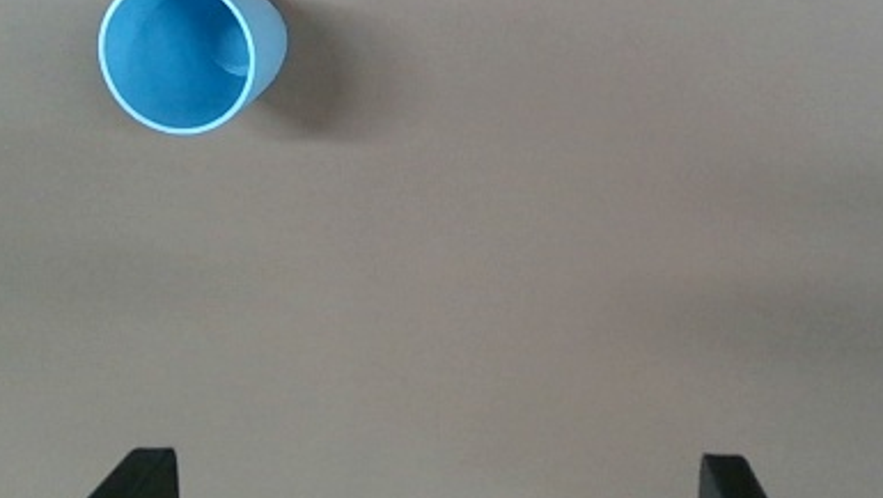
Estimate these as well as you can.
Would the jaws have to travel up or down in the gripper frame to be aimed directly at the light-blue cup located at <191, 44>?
up

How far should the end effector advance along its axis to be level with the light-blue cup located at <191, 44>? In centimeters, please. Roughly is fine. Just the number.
37

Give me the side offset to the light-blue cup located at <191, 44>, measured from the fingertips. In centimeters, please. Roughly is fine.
17 left

